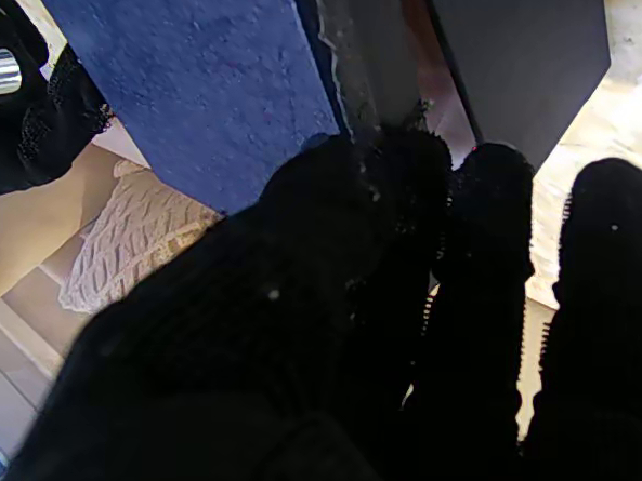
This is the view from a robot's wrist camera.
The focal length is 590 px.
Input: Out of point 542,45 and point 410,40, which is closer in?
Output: point 410,40
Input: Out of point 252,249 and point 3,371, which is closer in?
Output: point 252,249
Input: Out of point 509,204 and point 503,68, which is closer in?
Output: point 509,204
